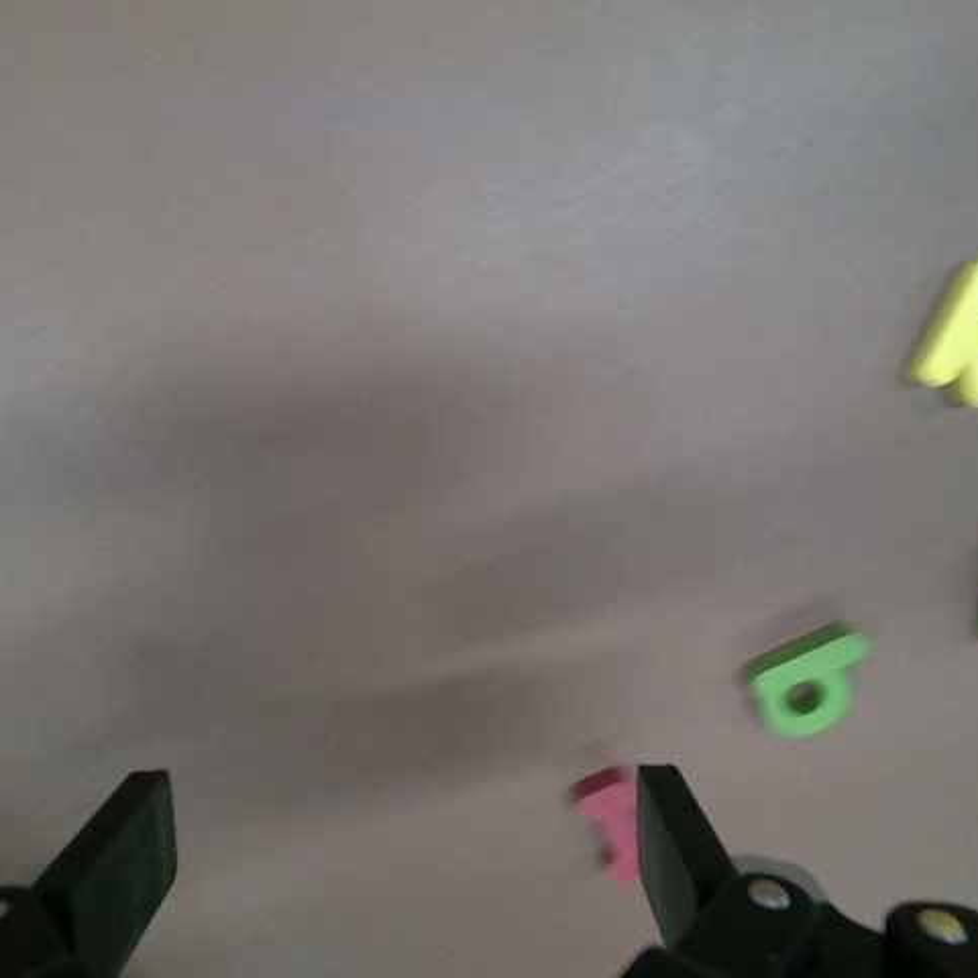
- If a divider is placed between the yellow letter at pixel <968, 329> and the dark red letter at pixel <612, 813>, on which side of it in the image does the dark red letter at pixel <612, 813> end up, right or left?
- left
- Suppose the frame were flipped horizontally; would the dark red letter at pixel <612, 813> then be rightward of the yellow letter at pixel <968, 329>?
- yes
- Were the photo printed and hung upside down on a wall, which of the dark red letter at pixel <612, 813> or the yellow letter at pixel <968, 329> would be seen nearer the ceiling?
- the dark red letter
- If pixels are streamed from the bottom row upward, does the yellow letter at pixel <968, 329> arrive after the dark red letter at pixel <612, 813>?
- yes
